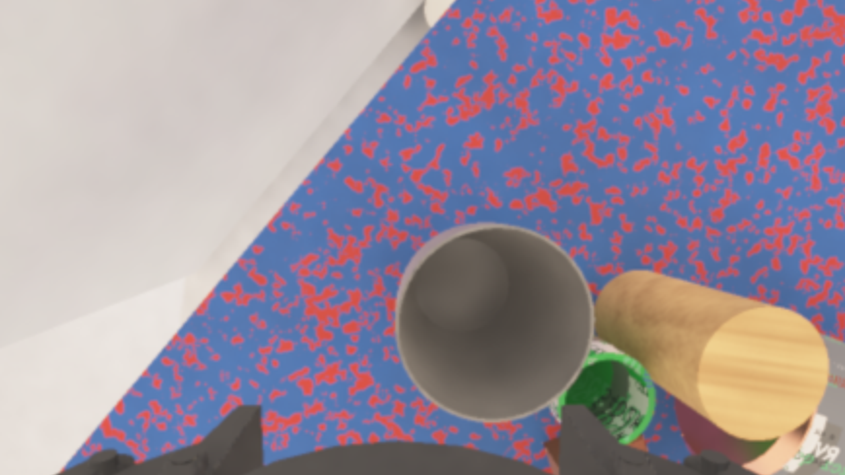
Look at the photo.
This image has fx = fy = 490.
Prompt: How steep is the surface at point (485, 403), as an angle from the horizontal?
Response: 89°

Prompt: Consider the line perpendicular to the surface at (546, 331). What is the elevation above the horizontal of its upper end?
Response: 6°

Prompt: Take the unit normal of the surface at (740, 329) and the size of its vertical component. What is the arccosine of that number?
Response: 0°

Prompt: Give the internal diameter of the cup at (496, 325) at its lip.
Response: 2.6 inches

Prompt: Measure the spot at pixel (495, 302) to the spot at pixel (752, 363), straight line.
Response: 4.2 inches

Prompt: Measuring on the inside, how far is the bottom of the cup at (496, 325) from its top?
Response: 3.0 inches

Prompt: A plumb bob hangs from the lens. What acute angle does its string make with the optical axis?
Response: 6°

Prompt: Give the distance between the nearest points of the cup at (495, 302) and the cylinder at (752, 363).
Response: 1.4 inches

